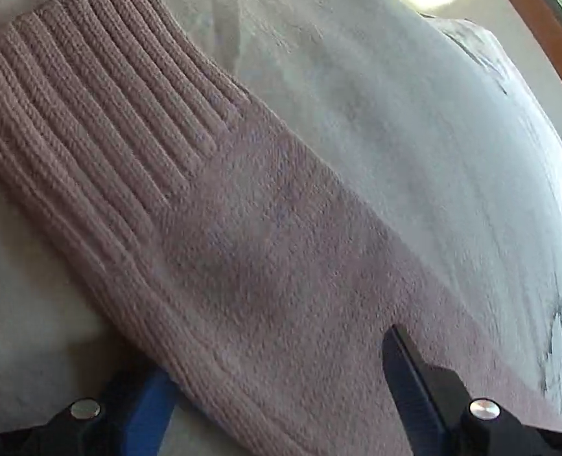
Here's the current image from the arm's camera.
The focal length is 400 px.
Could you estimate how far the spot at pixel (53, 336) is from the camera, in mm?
Looks like 89 millimetres.

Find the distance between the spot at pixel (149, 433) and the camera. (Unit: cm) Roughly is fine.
8 centimetres or so.

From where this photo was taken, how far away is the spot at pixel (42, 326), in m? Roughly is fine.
0.09 metres or so.

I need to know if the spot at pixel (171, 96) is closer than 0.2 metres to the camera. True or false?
True

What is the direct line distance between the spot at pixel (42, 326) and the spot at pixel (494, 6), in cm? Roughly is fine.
Just about 192 centimetres.

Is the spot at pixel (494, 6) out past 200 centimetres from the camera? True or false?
False

